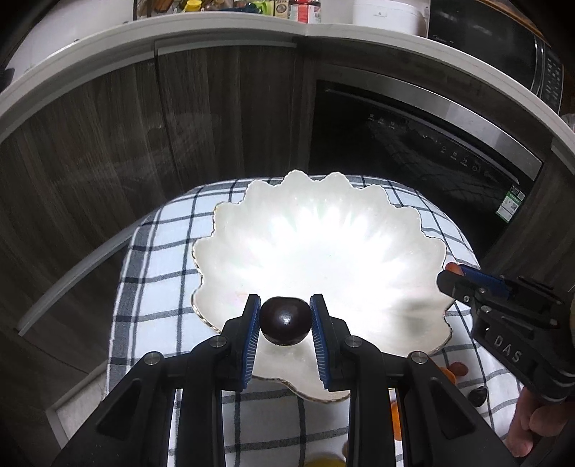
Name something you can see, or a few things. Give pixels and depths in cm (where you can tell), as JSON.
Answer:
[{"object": "black appliance", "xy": [413, 144], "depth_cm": 41.0}, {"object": "white scalloped plate", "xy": [323, 223], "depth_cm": 31.3}, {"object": "dark cherry", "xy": [285, 320], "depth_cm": 10.5}, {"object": "checked cloth", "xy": [155, 259], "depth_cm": 27.1}, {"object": "small red fruit", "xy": [458, 368]}]

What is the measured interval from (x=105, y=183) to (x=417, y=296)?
1.711 feet

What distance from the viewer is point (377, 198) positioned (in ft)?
0.956

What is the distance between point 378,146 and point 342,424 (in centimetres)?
56.3

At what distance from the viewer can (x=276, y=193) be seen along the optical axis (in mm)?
296

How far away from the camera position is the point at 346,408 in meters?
0.166

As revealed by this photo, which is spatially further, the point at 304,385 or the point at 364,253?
the point at 364,253

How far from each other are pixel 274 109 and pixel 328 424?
62.8 centimetres

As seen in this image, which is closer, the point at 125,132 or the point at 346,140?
the point at 125,132

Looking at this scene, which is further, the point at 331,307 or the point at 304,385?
the point at 331,307

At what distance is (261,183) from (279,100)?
36.0cm

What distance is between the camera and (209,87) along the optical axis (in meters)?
0.340

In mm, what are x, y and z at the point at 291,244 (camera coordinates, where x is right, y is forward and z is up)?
(8, 297, 0)

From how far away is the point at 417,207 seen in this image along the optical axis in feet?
1.189

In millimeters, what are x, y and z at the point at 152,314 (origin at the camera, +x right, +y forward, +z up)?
(-158, 217, -84)

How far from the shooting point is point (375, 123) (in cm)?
44.8

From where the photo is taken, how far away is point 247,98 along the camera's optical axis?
422 mm

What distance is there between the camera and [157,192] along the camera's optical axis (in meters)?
0.397
